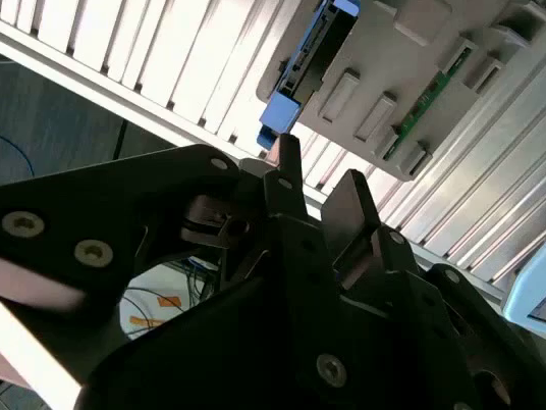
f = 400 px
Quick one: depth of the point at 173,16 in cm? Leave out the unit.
27.7
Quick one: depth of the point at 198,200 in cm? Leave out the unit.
10.3
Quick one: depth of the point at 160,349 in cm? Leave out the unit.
6.3
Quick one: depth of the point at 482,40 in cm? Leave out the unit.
24.6
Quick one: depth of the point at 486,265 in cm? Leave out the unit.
35.4
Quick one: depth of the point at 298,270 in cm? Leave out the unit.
8.2
